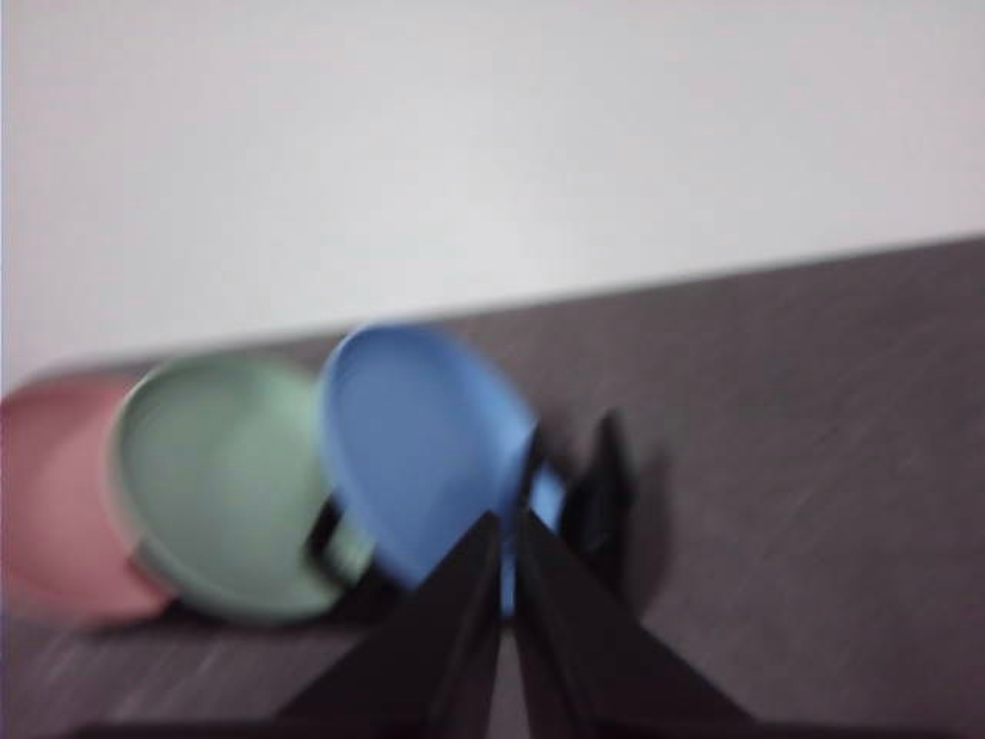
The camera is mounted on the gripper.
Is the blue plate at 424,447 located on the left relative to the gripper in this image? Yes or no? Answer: Yes.
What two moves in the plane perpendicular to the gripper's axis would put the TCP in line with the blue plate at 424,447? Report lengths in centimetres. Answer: 5.2 centimetres left, 13.4 centimetres down.
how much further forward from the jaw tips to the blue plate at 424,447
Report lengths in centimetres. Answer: 28.8 centimetres.
